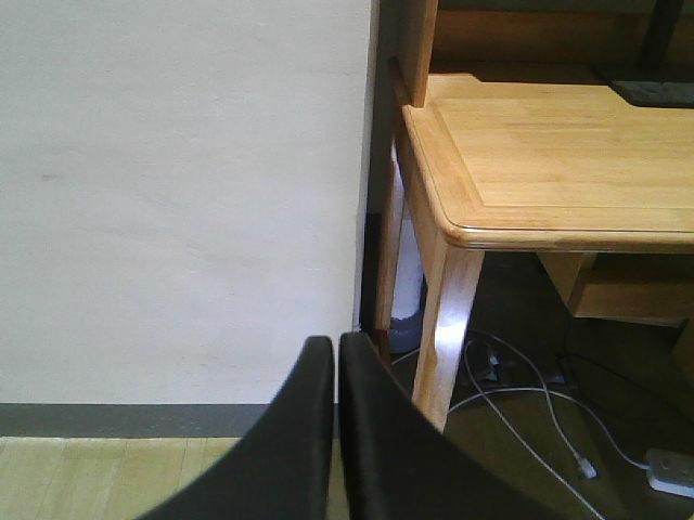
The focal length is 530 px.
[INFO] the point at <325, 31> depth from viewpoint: 675 mm
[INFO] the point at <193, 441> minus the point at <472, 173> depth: 537 mm
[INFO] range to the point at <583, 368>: 1355 mm
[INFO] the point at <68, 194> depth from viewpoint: 802 mm
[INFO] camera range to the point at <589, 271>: 551 mm
